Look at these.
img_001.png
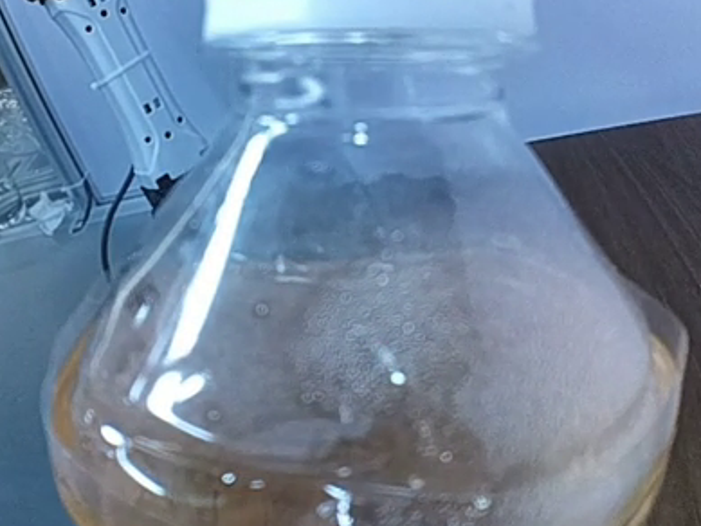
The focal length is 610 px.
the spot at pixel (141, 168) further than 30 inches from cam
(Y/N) N
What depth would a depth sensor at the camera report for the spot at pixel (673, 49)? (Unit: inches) 26.6
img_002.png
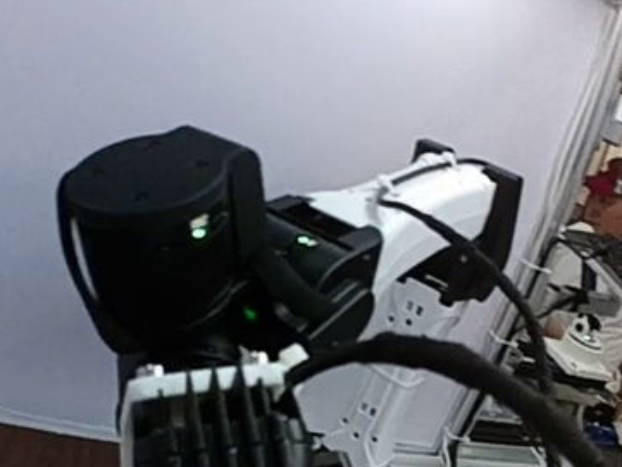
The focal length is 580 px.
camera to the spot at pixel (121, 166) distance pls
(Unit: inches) 7.8
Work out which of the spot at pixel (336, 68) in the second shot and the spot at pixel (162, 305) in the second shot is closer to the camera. spot at pixel (162, 305) in the second shot
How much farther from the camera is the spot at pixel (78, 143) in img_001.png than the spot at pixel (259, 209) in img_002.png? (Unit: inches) 20.9
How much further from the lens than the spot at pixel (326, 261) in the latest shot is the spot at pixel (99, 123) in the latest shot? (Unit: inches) 13.4
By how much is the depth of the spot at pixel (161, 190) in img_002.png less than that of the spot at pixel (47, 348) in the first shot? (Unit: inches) 17.0
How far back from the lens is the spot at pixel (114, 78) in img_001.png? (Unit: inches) 18.3
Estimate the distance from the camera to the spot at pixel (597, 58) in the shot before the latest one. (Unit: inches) 27.0
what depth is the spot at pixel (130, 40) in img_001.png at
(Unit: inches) 18.4
